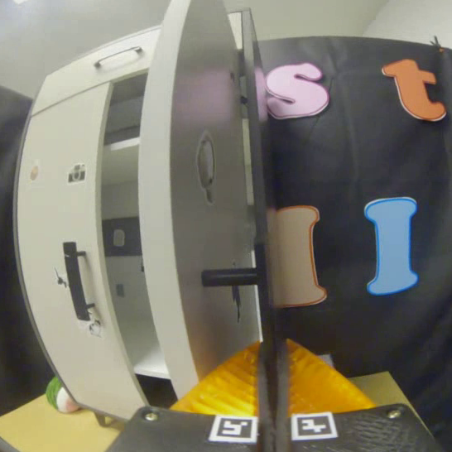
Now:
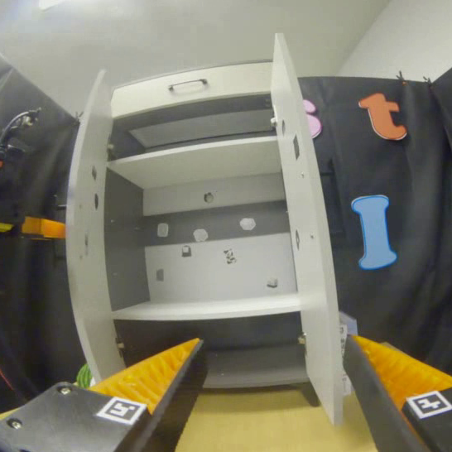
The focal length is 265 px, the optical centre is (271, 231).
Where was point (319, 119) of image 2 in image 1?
[325, 89]
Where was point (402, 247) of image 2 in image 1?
[426, 267]
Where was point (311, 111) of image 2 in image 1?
[315, 78]
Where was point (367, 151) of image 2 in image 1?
[392, 135]
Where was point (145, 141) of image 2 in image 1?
hidden
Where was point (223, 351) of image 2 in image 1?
hidden
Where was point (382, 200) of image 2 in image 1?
[408, 205]
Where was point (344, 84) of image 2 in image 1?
[363, 46]
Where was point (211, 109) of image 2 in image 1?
hidden
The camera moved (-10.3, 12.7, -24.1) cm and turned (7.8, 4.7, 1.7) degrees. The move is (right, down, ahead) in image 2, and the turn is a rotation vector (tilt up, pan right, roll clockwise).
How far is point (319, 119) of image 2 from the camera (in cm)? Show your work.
In image 1: (325, 89)
Lens distortion: too large to triangulate
Estimated depth ≈ 96.2 cm
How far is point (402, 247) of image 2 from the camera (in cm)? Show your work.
In image 1: (426, 267)
Lens distortion: too large to triangulate
Estimated depth ≈ 90.9 cm
